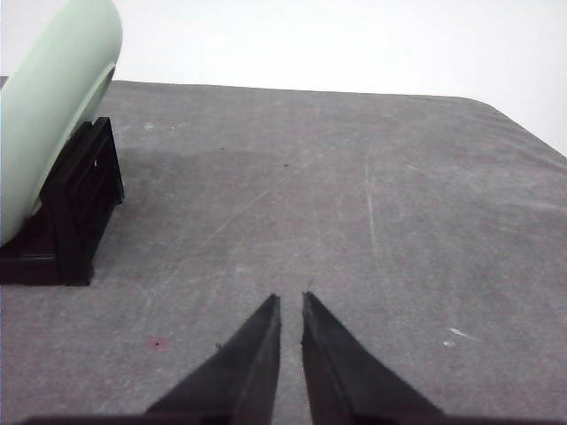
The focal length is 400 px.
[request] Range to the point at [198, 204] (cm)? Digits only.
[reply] 37.6
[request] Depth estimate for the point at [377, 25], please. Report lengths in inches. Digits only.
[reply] 25.3
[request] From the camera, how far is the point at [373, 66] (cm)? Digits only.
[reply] 67.8
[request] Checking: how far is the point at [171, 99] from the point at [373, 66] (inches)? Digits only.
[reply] 13.2
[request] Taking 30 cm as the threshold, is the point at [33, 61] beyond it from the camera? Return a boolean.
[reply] false
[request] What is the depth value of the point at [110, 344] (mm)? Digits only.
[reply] 242
